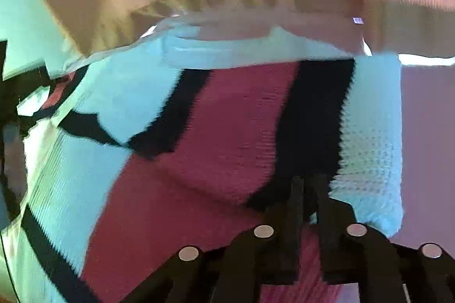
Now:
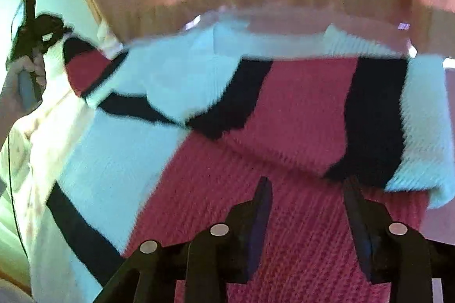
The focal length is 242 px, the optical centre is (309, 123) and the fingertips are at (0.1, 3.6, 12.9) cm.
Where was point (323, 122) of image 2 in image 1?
[254, 139]
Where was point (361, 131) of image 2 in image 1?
[292, 150]
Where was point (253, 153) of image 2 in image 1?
[183, 178]
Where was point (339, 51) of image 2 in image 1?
[282, 55]
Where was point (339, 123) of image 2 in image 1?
[270, 140]
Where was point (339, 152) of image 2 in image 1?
[265, 177]
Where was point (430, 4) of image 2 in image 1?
out of view
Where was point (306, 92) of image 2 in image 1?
[241, 104]
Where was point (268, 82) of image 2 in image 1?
[204, 96]
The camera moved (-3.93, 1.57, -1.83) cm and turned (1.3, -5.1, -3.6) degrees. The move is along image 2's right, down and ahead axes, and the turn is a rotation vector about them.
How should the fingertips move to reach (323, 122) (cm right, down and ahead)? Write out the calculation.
Match in image 1: (254, 139)
Lens distortion: small
Without the rotation = (254, 139) rotated by (-1.3, 5.1, 3.6) degrees = (275, 141)
Shift in x = 275 - 323 = -48 px
Pixels from centre = 275 - 309 = -34 px
Depth = (focal length * move right - pixels from centre * move ahead) / shift = (242 * (-3.93) - (-34) * (-1.83)) / (-48) = (-951.06 - 62.22) / (-48) = -1013.28 / (-48) = 21.1 cm
Right of the camera = (x - centre x) * depth / focal length = (323 - 309) * 21.1 / 242 = 1.2 cm
Down from the camera = (y - centre y) * depth / focal length = (122 - 123) * 21.1 / 242 = -0.1 cm
Offset = (right, down, depth) - fingertips = (1.2, -0.1, 21.1) - (0.1, 3.6, 12.9) = (1.1, -3.7, 8.2) cm
Between the fingers? no
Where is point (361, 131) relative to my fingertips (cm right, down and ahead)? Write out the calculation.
Match in image 1: (292, 150)
Lens distortion: small
Without the rotation = (292, 150) rotated by (-1.3, 5.1, 3.6) degrees = (312, 155)
Shift in x = 312 - 361 = -49 px
Pixels from centre = 312 - 309 = 3 px
Depth = (focal length * move right - pixels from centre * move ahead) / shift = (242 * (-3.93) - 3 * (-1.83)) / (-49) = (-951.06 - (-5.49)) / (-49) = -945.57 / (-49) = 19.3 cm
Right of the camera = (x - centre x) * depth / focal length = (361 - 309) * 19.3 / 242 = 4.1 cm
Down from the camera = (y - centre y) * depth / focal length = (131 - 123) * 19.3 / 242 = 0.6 cm
Offset = (right, down, depth) - fingertips = (4.1, 0.6, 19.3) - (0.1, 3.6, 12.9) = (4.0, -3.0, 6.4) cm
Between the fingers? no
